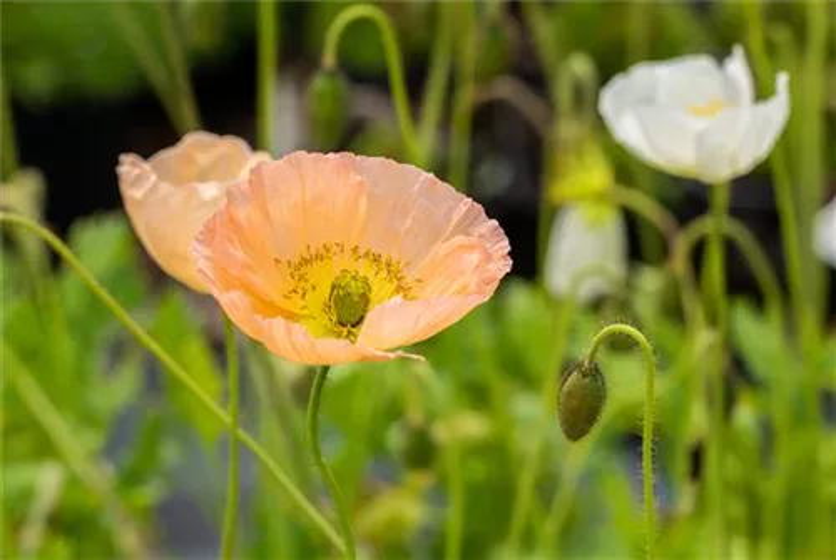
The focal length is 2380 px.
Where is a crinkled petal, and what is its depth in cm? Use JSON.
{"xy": [296, 336], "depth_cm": 54.9}
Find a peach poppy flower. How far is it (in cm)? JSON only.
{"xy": [348, 256], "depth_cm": 59.1}
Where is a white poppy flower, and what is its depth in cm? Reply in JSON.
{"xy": [696, 116], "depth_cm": 77.2}
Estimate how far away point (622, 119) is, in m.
0.77
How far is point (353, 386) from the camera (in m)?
0.95
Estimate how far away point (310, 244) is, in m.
0.59
